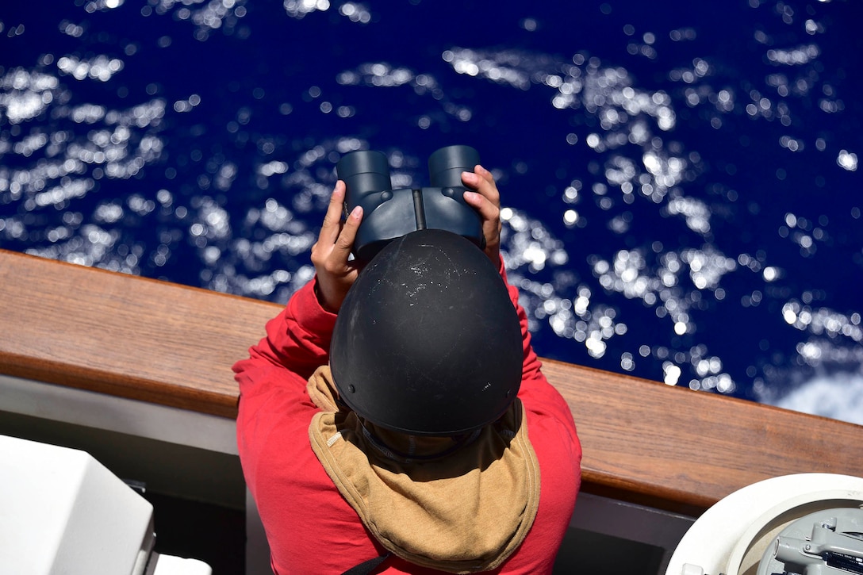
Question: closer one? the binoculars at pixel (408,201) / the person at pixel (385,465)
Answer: The person.

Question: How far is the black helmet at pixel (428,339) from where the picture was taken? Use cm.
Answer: 134.0 centimeters.

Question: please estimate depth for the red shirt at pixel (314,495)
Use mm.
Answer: 1443 millimeters.

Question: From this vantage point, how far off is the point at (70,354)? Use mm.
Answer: 1799 millimeters.

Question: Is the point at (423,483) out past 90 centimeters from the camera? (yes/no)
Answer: Yes.

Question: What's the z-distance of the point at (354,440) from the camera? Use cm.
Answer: 146.8 centimeters.

